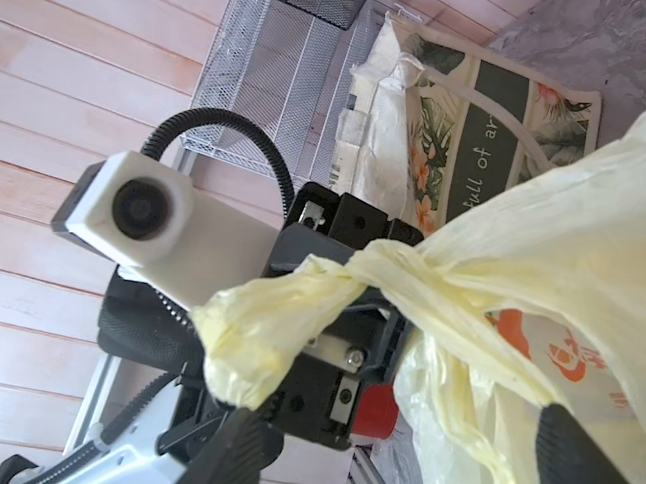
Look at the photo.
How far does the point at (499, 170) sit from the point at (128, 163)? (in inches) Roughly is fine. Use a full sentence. The direct distance between the point at (128, 163) and the point at (499, 170) works out to 15 in.
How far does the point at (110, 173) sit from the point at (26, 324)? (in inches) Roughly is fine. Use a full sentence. The direct distance between the point at (26, 324) and the point at (110, 173) works out to 27 in.
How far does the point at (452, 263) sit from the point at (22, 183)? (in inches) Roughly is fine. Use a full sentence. The direct distance between the point at (22, 183) and the point at (452, 263) works out to 31 in.
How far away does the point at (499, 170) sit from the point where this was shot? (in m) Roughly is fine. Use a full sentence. The point at (499, 170) has a depth from the camera of 0.44 m.
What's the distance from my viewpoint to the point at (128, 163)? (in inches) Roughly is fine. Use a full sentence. Seen from the camera, the point at (128, 163) lies at a depth of 7 in.
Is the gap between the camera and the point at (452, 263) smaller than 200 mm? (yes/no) yes
